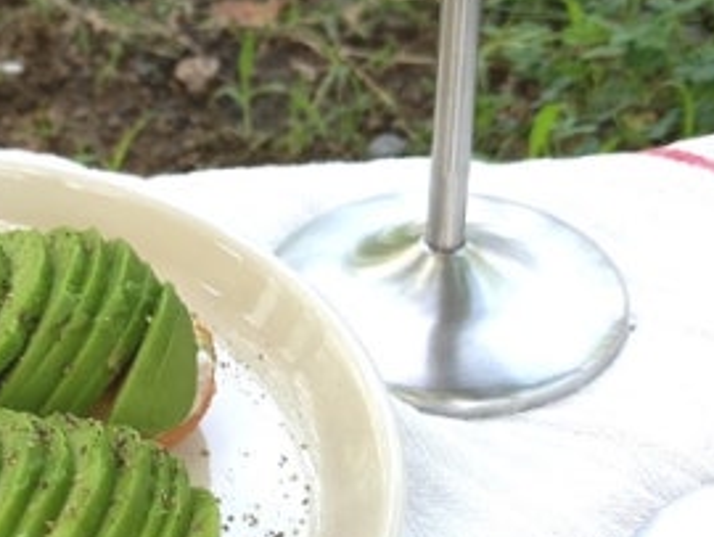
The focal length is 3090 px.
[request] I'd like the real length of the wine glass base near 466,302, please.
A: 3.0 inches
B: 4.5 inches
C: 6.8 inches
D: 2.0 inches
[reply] A
